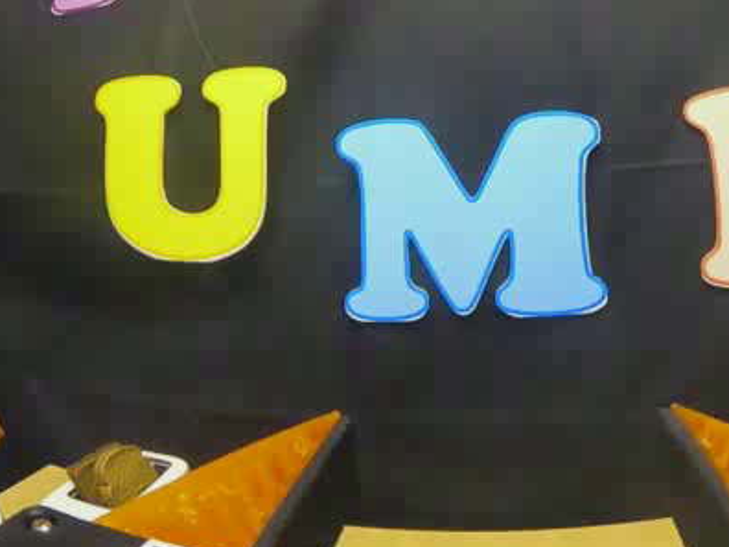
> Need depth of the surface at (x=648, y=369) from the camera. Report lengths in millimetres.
Approximately 744 millimetres
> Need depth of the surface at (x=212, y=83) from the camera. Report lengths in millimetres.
Approximately 822 millimetres
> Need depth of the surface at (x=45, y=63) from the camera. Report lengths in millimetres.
Approximately 807 millimetres
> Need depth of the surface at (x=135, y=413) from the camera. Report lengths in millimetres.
Approximately 912 millimetres
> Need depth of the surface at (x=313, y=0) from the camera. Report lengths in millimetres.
Approximately 787 millimetres
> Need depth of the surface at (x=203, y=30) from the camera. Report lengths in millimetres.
Approximately 818 millimetres
